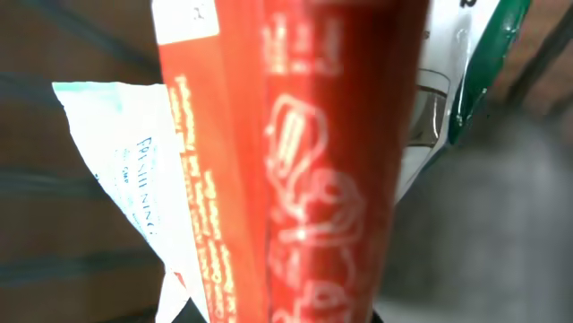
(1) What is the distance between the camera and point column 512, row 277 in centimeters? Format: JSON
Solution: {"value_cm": 20.2}
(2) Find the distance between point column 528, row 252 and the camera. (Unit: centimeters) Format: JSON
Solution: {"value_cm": 20.0}
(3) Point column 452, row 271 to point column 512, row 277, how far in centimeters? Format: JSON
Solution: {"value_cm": 3.7}
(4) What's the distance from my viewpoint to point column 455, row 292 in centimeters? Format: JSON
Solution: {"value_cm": 21.3}
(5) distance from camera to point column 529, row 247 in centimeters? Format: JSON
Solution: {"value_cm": 20.1}
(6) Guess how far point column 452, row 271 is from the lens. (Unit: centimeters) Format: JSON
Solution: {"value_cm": 21.7}
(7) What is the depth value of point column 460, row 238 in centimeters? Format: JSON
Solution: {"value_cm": 21.9}
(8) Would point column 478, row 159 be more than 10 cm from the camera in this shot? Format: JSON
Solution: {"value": true}
